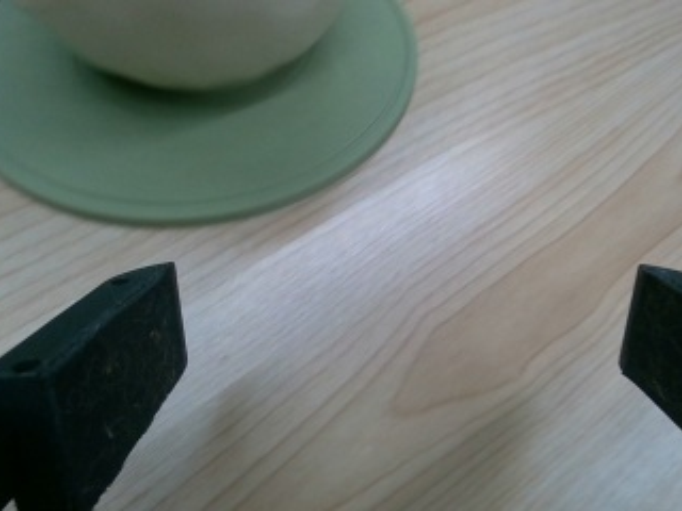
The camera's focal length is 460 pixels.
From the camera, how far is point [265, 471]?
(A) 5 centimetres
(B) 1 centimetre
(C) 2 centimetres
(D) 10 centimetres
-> D
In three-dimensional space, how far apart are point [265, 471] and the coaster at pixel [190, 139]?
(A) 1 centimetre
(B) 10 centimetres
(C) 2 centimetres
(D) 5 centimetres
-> B
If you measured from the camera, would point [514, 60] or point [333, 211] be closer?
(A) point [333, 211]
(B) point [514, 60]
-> A
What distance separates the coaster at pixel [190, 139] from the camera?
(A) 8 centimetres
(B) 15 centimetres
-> B
